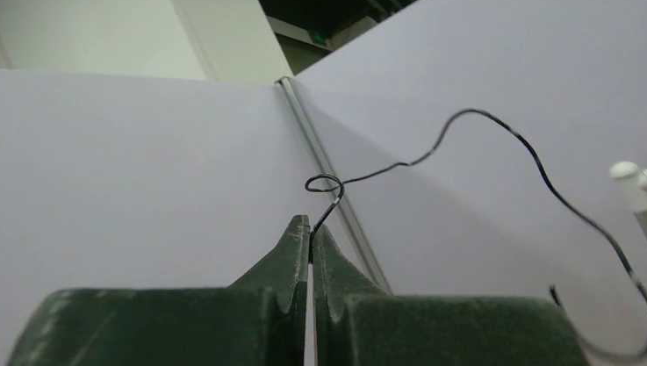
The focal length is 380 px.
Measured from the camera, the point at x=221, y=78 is 117.5 centimetres away.
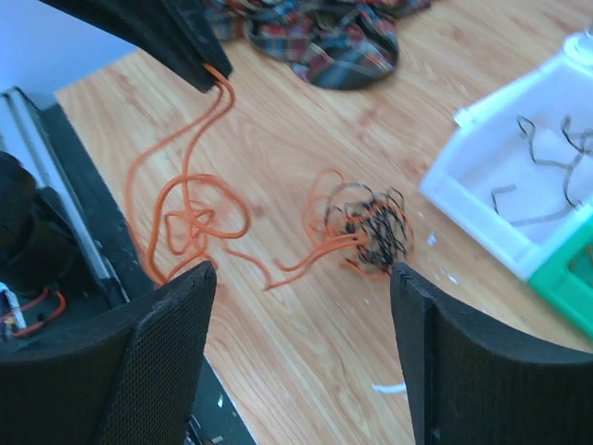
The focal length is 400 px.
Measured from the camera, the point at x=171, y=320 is 10.7 centimetres away.
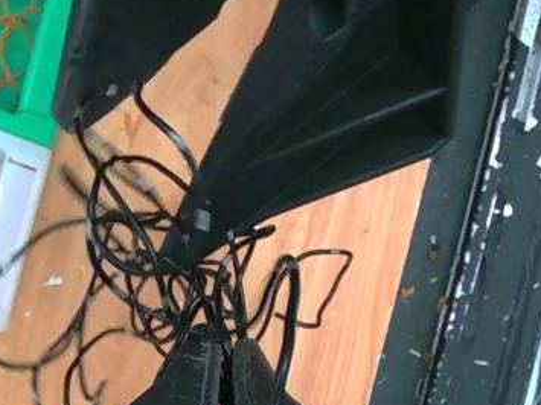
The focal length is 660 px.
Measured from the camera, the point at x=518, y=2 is 48.4 centimetres away.
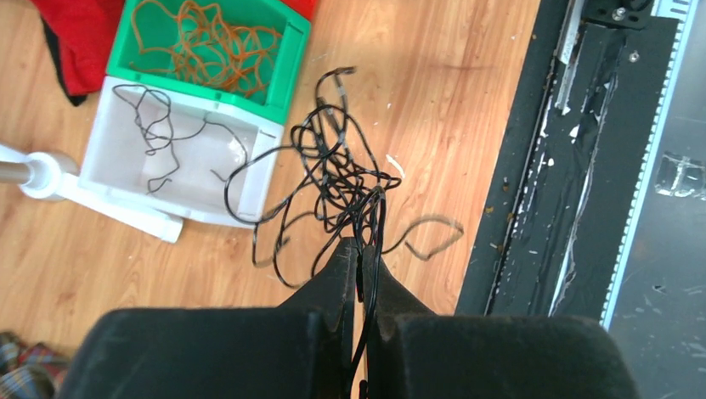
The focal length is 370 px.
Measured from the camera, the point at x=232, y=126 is 43.7 centimetres away.
